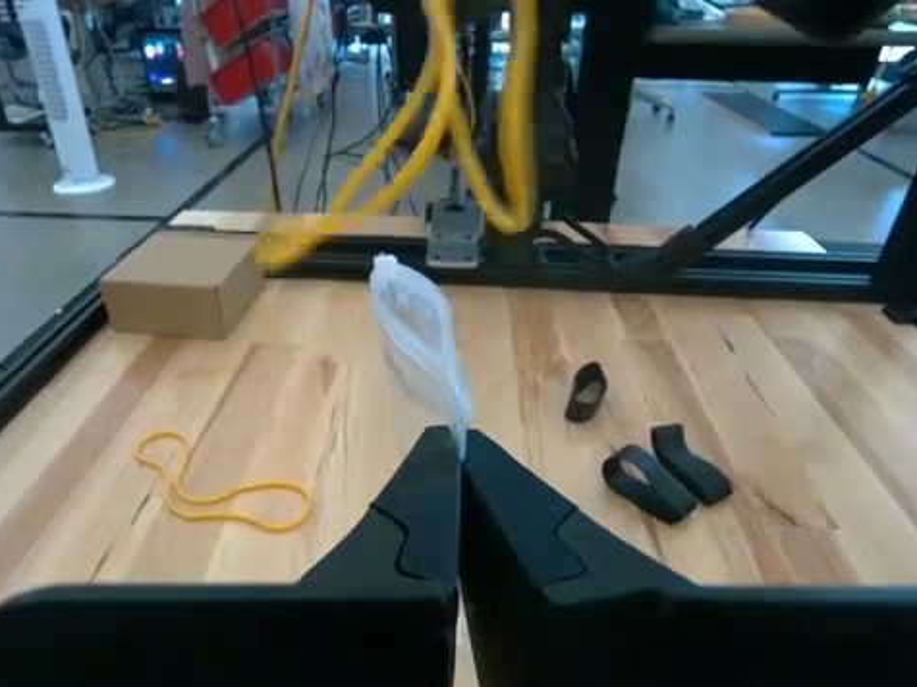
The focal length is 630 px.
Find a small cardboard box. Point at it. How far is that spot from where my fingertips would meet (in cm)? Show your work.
Where the fingertips would meet: pixel (457, 462), depth ≈ 11.0 cm
Small cardboard box: pixel (182, 290), depth ≈ 51.1 cm
Forward = object depth - fingertip depth = 51.1 - 11.0 = 40.1 cm
Right of the fingertips ≈ -18.7 cm
Down from the fingertips ≈ -7.0 cm
Distance = √(forward² + right² + down²) = √(40.1² + (-18.7)² + (-7.0)²) = 44.8 cm
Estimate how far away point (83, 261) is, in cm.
249.2
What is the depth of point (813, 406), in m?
0.457
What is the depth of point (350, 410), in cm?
45.1
